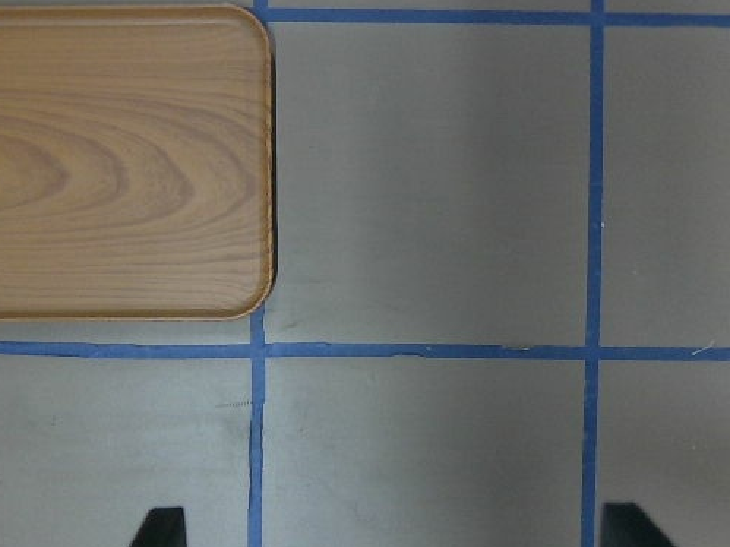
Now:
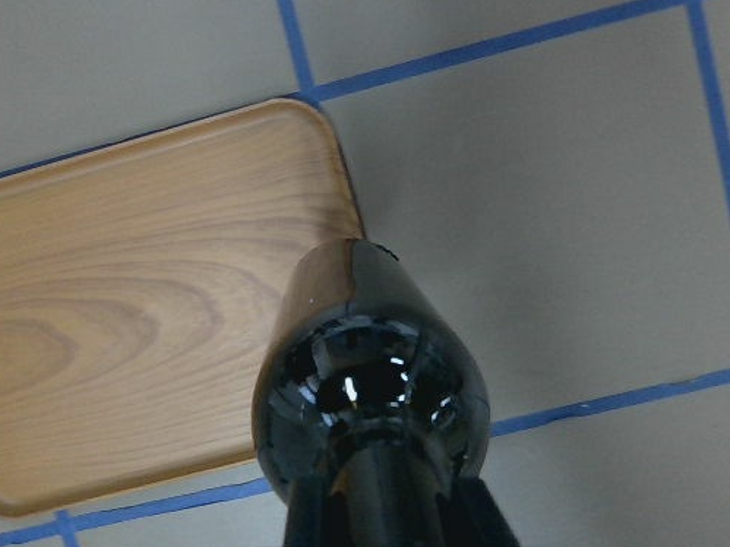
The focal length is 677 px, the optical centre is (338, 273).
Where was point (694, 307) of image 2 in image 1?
[542, 285]
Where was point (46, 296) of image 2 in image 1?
out of view
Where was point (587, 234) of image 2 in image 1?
[465, 196]
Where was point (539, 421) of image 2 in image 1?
[385, 353]
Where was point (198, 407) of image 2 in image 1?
[82, 261]
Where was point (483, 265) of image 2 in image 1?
[370, 200]
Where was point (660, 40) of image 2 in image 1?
[562, 49]
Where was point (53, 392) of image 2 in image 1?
out of view
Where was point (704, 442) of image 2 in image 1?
[526, 409]
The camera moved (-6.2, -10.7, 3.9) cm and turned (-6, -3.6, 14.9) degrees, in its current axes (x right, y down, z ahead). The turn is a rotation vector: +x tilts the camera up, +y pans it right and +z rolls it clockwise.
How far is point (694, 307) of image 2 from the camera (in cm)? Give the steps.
Match in image 1: (542, 285)
Lens distortion: small
Without the rotation = (542, 285) rotated by (6, 3.6, -14.9) degrees = (577, 154)
Disparity in y = 154 - 307 = -153 px
Pixels from centre = 154 - 273 = -119 px
Depth = (focal length * move down - pixels from centre * move ahead) / disparity = (677 * (-10.7) - (-119) * 3.9) / (-153) = (-7243.9 - (-464.1)) / (-153) = -6779.8 / (-153) = 44.3 cm
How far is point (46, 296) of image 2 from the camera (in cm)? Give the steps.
Match in image 1: out of view, so can't triangulate
Depth ≈ 45.5 cm
